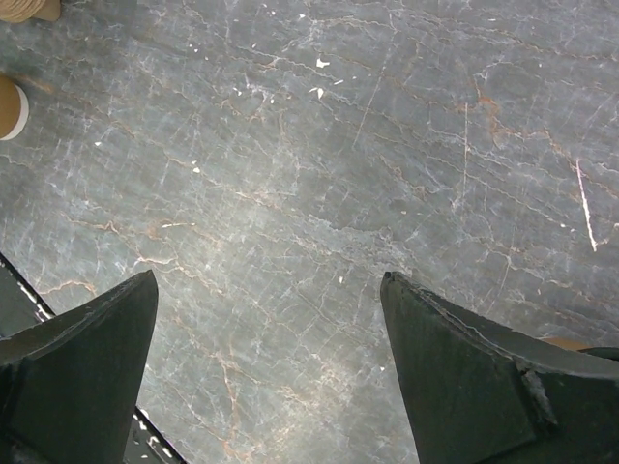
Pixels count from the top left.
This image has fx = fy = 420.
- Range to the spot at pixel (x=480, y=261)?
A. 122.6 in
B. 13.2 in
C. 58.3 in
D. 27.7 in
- B
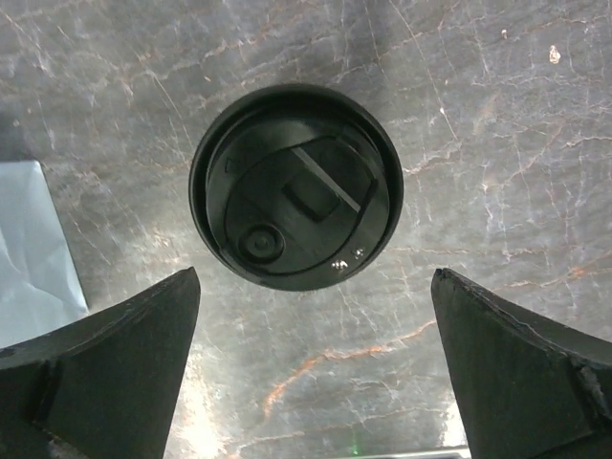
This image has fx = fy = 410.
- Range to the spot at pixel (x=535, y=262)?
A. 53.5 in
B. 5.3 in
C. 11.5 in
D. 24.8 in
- C
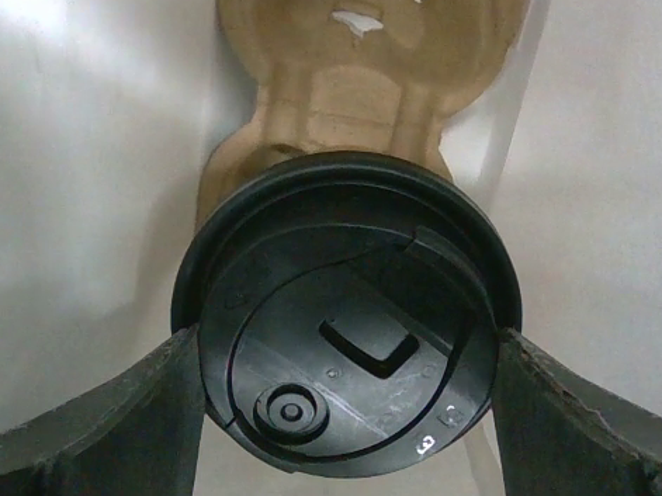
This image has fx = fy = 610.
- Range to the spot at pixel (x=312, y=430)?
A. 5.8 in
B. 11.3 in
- A
